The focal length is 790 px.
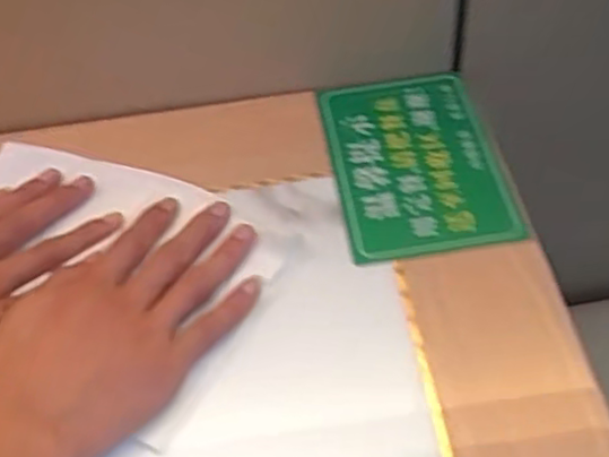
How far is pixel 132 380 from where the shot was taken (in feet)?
1.18

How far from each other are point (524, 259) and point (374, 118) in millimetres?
133

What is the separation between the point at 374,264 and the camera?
415 mm

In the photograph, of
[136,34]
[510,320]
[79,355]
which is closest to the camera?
[79,355]

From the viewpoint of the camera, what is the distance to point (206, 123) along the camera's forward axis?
0.48 m

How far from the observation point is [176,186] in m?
0.46

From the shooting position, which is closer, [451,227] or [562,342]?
[562,342]

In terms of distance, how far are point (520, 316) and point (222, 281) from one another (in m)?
0.15

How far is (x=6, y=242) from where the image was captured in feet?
1.38

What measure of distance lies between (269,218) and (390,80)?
12.8 cm

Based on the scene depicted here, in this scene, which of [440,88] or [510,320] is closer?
[510,320]

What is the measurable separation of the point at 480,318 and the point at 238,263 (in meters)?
0.13

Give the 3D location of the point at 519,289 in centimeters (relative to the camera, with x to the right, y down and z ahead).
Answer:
(10.9, 3.1, 39.7)

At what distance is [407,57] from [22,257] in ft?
0.83

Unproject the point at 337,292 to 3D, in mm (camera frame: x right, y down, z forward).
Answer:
(17, 33, 403)

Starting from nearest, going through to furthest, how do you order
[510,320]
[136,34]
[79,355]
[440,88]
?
1. [79,355]
2. [510,320]
3. [136,34]
4. [440,88]

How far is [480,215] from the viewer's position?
1.393ft

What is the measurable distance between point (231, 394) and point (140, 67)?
8.23 inches

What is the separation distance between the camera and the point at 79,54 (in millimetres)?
459

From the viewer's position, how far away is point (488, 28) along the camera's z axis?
46.5cm

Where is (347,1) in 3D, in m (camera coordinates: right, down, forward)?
(0.023, -0.120, 0.418)

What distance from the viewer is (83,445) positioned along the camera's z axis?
347 millimetres

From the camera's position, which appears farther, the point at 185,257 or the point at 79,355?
the point at 185,257
